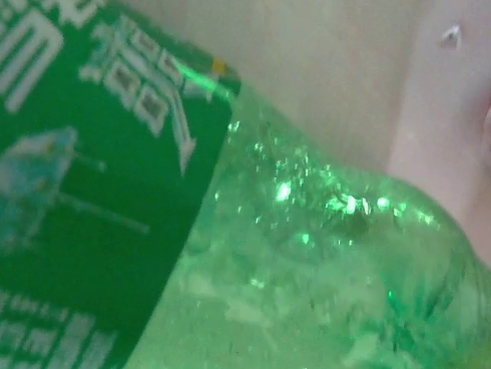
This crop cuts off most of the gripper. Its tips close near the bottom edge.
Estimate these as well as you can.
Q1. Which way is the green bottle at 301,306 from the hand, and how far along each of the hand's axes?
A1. Right 0.0 inches, up 0.9 inches, back 0.3 inches.

